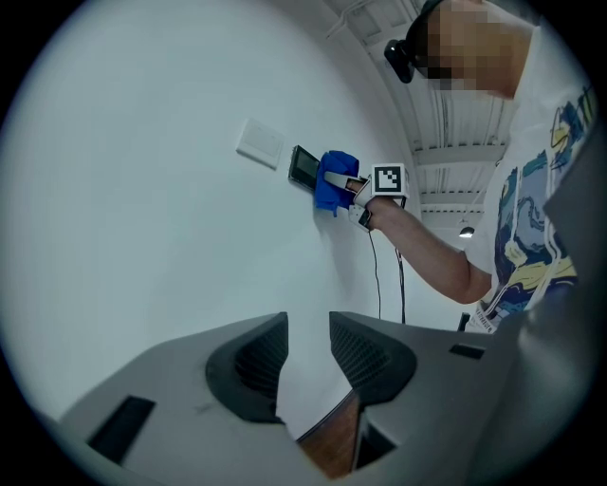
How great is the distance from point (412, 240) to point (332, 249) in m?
0.21

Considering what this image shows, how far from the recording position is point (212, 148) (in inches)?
7.79

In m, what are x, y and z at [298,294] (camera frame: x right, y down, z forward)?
(-0.015, 0.127, 0.333)

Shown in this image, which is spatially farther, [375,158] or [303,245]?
[375,158]

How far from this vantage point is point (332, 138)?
410 millimetres

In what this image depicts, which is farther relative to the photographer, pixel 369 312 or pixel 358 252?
pixel 369 312

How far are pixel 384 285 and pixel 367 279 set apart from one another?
0.886 ft

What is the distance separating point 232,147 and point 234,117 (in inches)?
2.86

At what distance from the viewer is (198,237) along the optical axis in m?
0.20

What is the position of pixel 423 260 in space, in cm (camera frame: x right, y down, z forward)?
(24.9, 3.9, 24.8)

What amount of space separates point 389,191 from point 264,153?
25.9cm

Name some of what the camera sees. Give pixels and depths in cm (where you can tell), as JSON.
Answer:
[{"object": "panel", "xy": [304, 167], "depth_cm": 32.1}, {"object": "cable", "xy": [379, 298]}]

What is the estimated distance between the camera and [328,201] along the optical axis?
34.0cm

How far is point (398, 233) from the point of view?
0.27 m

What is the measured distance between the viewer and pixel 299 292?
33.5 cm

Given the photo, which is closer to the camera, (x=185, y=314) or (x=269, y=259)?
(x=185, y=314)

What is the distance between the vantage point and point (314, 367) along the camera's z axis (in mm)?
383

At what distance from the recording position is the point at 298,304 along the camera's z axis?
1.095 feet
